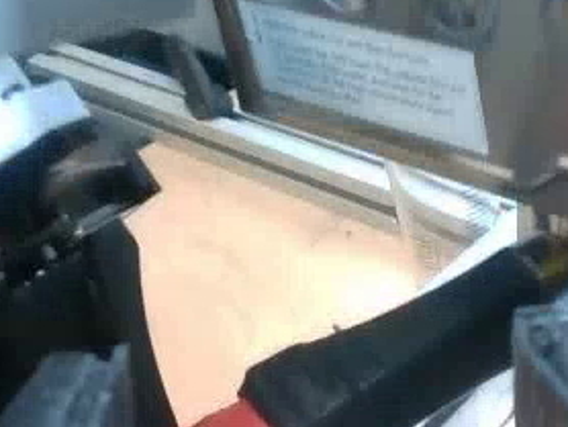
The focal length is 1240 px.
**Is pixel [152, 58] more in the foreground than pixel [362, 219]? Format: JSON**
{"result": false}

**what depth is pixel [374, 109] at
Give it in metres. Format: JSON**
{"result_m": 0.286}

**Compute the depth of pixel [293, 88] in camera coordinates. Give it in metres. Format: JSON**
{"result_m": 0.302}

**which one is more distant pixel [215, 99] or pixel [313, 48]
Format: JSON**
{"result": "pixel [215, 99]"}

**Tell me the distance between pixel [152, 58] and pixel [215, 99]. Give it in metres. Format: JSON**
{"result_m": 0.117}

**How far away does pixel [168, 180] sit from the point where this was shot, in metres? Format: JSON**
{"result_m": 0.739}

